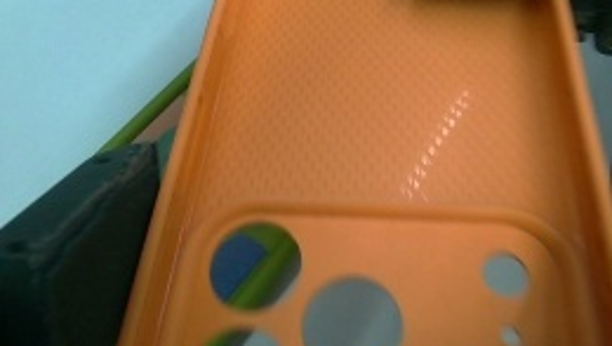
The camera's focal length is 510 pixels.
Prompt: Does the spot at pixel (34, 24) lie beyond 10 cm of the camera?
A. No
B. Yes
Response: B

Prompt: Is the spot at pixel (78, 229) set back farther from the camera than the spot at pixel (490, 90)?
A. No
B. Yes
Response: A

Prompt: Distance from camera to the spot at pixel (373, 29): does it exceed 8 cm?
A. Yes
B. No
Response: A

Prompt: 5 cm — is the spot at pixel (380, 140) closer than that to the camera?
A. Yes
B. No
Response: B

